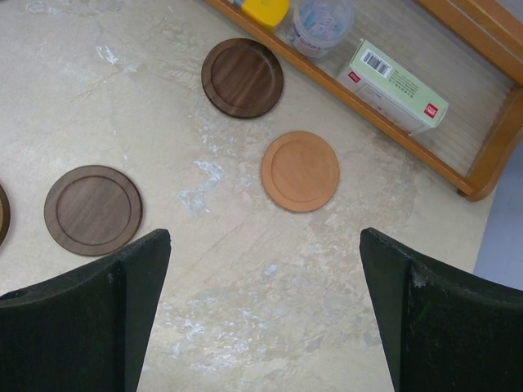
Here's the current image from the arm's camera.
Q: Is the dark coaster near 242,75 wider than 46 mm in width? Answer in JSON.
A: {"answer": true}
Q: Compared with 70 mm, is the grooved wooden coaster near 93,208 narrower? Answer in JSON.
A: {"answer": false}
Q: the spot where the small box near 373,75 is: what camera-relative move (left/right, up/down, forward/back) gets the grooved wooden coaster near 93,208 there? In mm, please. Count right and down and forward as positive. Answer in JSON.
A: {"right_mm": 279, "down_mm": -135, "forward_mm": 9}
Q: Horizontally in the photo, is the path from the dark coaster near 242,75 to the grooved wooden coaster near 93,208 to the right or to the left? Answer in JSON.
A: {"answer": "left"}
